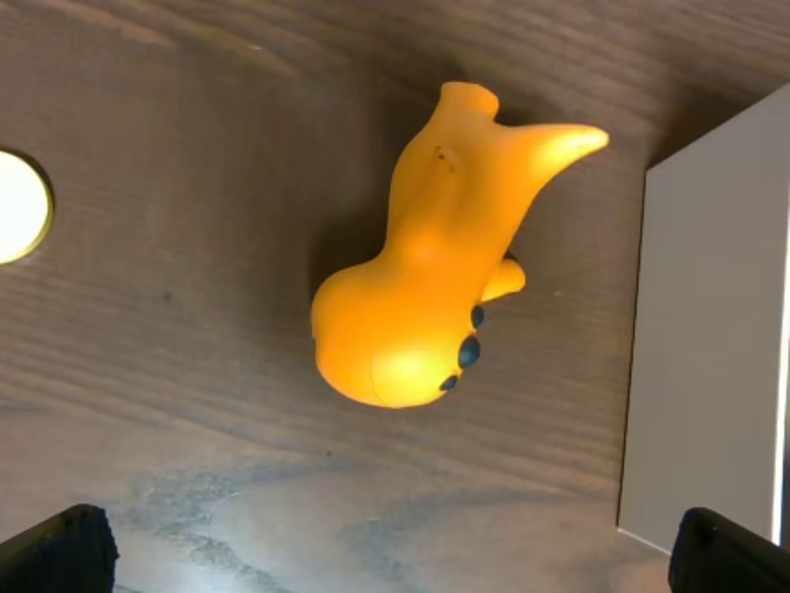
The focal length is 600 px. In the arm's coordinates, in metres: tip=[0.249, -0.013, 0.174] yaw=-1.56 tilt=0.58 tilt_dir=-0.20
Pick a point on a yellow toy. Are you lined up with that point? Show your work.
Yellow toy: pixel (398, 316)
Going straight down, the gripper lands at: (325, 444)
Error right in the image ≈ 0.024 m
Error up in the image ≈ 0.053 m
Image right, in the arm's axes = (cos(yaw), sin(yaw)) = (cos(-1.56), sin(-1.56)) = (0.011, -1.000)
Image up, in the arm's axes = (-sin(yaw), cos(yaw)) = (1.000, 0.011)
Move = error right · image right + error up · image up = 0.024 · (0.011, -1.000) + 0.053 · (1.000, 0.011) = (0.053, -0.023) m
New position = tip + move = (0.249, -0.013) + (0.053, -0.023) = (0.302, -0.036) m
Length of the move = √(0.053² + (-0.023)²) = 0.058 m
Lined up (within 0.02 m)? 0.058 ≥ 0.02, so no
